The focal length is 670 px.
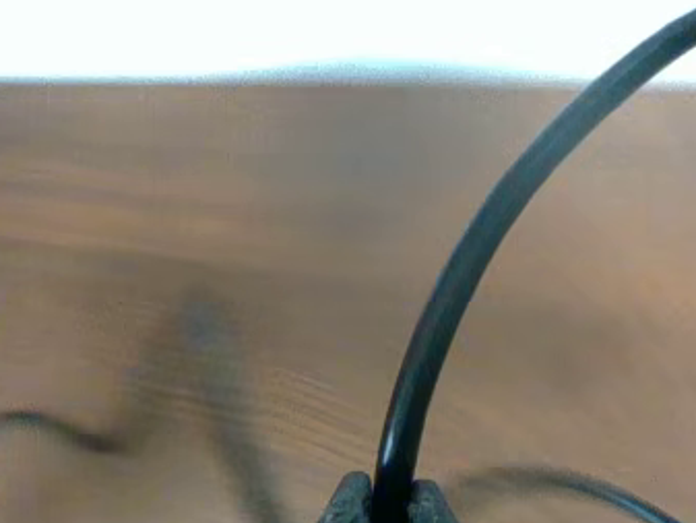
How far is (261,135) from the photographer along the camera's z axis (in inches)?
18.92

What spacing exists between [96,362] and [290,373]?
0.509 ft

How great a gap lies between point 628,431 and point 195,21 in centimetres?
37.4

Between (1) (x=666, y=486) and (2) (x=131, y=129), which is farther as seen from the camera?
(2) (x=131, y=129)

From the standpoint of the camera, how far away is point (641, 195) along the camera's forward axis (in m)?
0.348

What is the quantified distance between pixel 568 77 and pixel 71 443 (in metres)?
0.397

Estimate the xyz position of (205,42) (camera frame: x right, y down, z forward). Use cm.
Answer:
(-10.1, -15.6, 48.9)

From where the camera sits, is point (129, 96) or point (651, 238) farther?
point (129, 96)

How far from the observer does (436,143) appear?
415 mm

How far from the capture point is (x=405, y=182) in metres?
0.415

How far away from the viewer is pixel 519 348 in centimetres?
35.0

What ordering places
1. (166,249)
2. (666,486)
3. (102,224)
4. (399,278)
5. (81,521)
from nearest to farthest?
(666,486), (399,278), (81,521), (166,249), (102,224)

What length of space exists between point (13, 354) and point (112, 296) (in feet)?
0.310

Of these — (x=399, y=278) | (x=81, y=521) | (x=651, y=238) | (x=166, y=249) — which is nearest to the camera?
(x=651, y=238)

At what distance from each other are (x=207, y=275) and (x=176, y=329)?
4.1 cm

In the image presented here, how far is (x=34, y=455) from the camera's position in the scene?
0.470 m

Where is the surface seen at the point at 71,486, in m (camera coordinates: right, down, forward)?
(-0.180, 0.147, 0.447)

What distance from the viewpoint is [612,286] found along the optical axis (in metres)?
0.339

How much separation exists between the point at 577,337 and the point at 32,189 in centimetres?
45.4

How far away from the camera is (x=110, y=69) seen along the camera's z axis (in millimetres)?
572

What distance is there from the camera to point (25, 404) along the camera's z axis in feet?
1.606

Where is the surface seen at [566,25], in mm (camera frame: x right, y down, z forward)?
(122, -131, 365)

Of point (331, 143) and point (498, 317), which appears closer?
point (498, 317)
